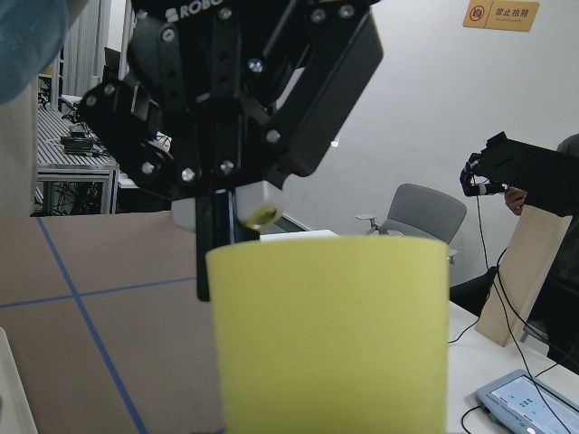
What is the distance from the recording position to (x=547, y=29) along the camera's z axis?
2.151m

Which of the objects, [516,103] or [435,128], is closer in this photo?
[516,103]

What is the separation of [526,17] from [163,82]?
262.3cm

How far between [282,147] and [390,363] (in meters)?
0.083

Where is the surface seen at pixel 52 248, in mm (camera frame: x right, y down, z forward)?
(-540, 74, 945)

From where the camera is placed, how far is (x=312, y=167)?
17.0 centimetres

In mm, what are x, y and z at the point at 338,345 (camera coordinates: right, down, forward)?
(12, 33, 107)

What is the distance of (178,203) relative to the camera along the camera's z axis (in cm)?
17.8

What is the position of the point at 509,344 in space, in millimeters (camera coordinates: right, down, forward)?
(623, 368, 1187)

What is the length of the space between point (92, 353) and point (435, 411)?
672 mm

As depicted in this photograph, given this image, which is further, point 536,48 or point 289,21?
point 536,48

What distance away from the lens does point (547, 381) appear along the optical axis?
3.414 ft

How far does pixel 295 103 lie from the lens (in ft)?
0.514

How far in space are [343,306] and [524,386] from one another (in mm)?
1071

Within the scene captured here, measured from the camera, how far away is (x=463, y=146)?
8.297 ft

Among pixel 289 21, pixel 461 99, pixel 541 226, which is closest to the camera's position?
pixel 289 21

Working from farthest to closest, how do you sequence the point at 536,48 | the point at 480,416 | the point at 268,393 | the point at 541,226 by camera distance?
the point at 536,48 → the point at 541,226 → the point at 480,416 → the point at 268,393

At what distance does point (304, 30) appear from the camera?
0.169 meters

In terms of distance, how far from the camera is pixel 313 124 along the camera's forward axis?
15.8 cm

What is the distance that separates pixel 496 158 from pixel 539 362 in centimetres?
56.8

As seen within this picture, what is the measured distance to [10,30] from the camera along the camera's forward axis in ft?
0.773

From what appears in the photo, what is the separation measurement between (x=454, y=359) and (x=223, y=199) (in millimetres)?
1068

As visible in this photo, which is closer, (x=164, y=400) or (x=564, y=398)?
(x=164, y=400)
